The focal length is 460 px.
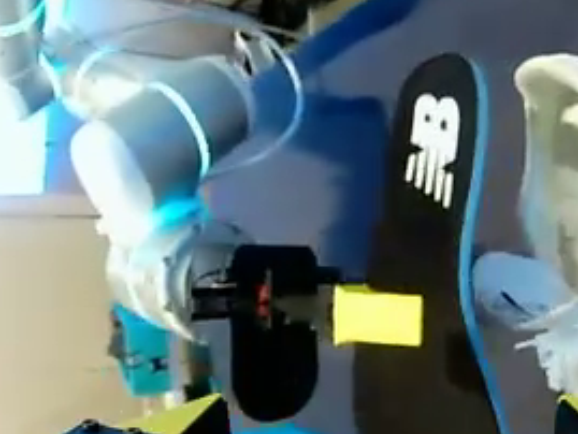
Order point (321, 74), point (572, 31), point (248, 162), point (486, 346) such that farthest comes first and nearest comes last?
point (248, 162)
point (321, 74)
point (486, 346)
point (572, 31)

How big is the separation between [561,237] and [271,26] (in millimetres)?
2087

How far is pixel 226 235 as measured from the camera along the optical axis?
13.94 inches

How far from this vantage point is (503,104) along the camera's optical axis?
401 mm

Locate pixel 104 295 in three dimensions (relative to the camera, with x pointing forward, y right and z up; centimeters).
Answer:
(220.7, -97.6, -38.7)

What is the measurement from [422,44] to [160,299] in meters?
0.404

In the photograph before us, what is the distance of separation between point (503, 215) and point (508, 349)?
0.132 metres

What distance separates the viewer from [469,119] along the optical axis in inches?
7.30

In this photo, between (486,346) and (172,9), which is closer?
(486,346)

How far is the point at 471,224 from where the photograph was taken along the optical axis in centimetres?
16.9

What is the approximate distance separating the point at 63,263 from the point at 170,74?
1.997 metres

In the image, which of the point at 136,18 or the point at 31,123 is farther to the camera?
the point at 136,18

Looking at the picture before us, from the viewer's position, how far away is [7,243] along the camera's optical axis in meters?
1.912

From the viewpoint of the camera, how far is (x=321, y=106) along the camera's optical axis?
2.222 feet

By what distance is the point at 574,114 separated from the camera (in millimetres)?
302

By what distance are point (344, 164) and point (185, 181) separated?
0.288 metres

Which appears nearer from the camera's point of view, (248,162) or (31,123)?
(248,162)

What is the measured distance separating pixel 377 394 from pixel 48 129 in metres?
1.965

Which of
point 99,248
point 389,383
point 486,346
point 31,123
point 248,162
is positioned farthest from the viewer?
point 99,248

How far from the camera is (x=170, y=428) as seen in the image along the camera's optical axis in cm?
9.3

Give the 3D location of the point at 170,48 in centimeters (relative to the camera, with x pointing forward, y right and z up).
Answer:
(205.0, -60.1, 80.0)

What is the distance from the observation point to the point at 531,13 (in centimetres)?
36.8

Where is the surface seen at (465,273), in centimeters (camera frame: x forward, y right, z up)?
(16.9, 6.9, -2.3)
